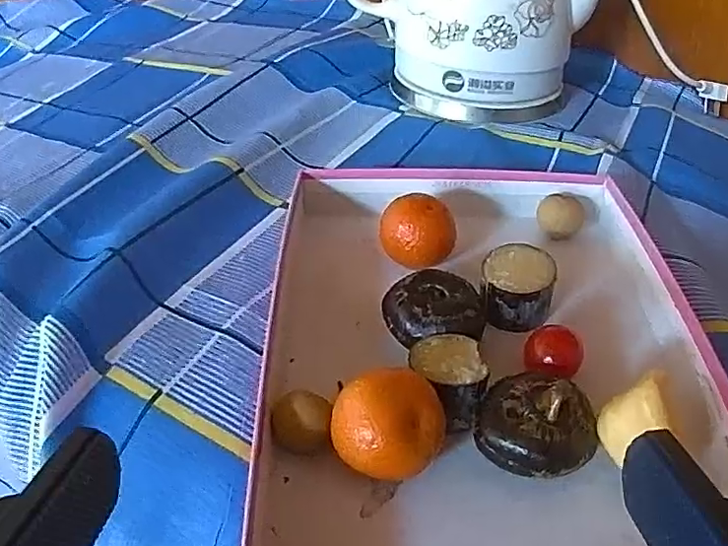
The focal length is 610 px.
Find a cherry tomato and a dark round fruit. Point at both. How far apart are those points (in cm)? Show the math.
Cherry tomato: pixel (552, 351), depth ≈ 24.3 cm
Dark round fruit: pixel (431, 303), depth ≈ 26.1 cm
Offset across the image ≈ 5.3 cm
Depth offset = 26.1 - 24.3 = 1.8 cm
Distance = √(offset across the image² + depth offset²) = √(5.3² + 1.8²) = 5.6 cm
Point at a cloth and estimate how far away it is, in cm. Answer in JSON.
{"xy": [42, 209], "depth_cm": 34.2}
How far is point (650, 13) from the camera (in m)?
0.535
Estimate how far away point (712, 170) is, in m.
0.418
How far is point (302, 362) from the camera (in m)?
0.265
